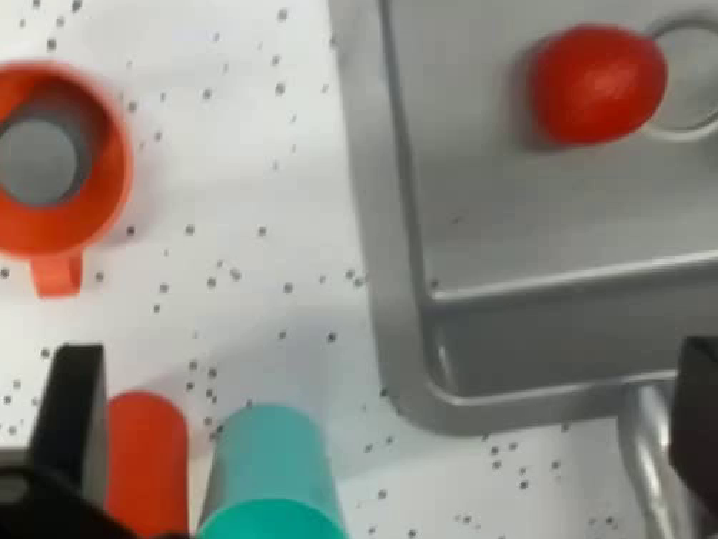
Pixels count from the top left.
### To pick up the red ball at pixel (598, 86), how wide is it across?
Approx. 1.7 in.

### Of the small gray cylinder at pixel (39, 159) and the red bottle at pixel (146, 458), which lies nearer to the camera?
The small gray cylinder.

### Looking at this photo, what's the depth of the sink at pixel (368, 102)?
Approx. 12.3 in.

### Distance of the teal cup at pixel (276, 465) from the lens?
Approx. 12.2 in.

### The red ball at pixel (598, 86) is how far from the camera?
Approx. 13.4 in.

